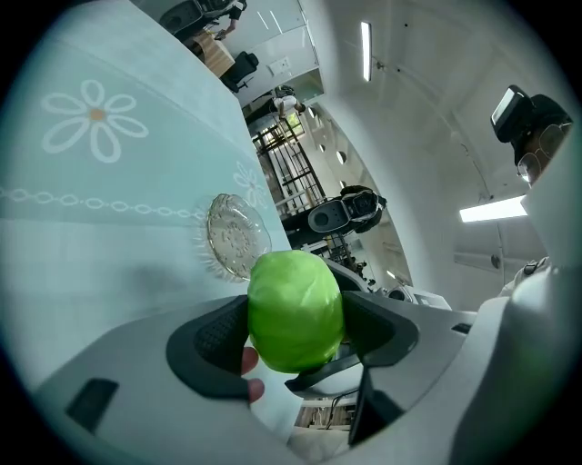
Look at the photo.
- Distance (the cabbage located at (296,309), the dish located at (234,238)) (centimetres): 20.6
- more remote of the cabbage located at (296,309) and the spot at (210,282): spot at (210,282)
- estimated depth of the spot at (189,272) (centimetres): 14.6
